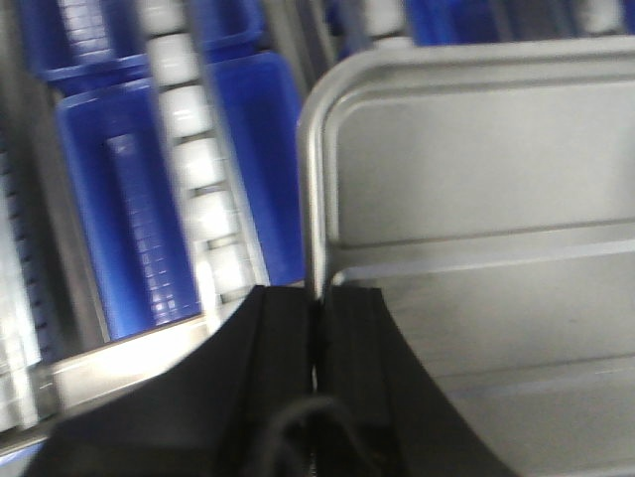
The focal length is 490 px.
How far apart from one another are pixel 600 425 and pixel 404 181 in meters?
0.10

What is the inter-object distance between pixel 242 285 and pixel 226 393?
0.24 meters

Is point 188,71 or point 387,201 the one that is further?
point 188,71

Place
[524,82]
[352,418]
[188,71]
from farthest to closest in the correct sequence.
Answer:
1. [188,71]
2. [524,82]
3. [352,418]

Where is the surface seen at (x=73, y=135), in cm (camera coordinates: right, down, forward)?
(-23.2, -8.0, 49.4)

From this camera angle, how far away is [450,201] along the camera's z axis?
138 millimetres

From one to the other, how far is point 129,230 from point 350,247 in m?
0.59

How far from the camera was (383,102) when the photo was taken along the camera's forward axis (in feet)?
0.41

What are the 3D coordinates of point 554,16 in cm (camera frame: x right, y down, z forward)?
(17.9, -14.4, 35.7)

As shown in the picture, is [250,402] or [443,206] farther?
[443,206]

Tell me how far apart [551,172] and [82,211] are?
1.720 feet

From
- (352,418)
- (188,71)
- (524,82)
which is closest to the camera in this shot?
(352,418)

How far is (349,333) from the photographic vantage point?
0.10m

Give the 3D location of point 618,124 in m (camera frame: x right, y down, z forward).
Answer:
(0.086, -0.025, 0.136)

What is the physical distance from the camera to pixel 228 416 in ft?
0.21

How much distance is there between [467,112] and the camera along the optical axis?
0.426 feet

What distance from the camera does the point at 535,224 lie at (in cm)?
14.2

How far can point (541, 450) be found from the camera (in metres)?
0.15

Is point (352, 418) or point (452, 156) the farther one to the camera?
point (452, 156)

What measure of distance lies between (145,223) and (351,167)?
1.964 feet

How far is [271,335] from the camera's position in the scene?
9.7 centimetres

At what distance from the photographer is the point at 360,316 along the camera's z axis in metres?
0.10
